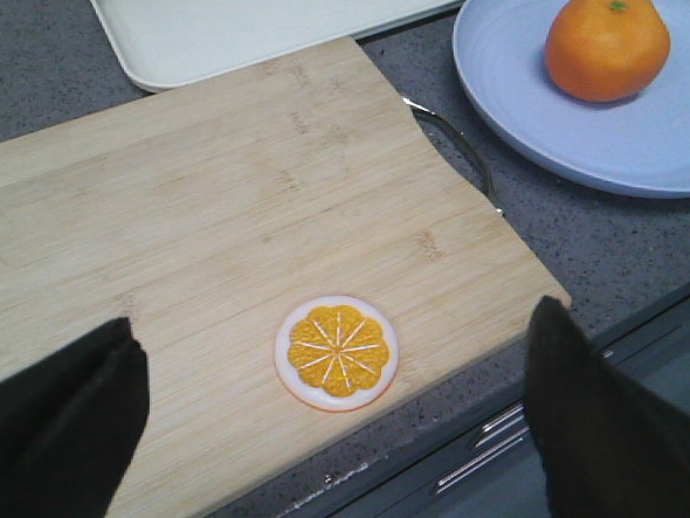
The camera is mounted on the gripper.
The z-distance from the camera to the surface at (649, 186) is 32 centimetres.
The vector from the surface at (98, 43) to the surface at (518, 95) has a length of 30 centimetres.
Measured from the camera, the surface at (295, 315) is 28 centimetres away.
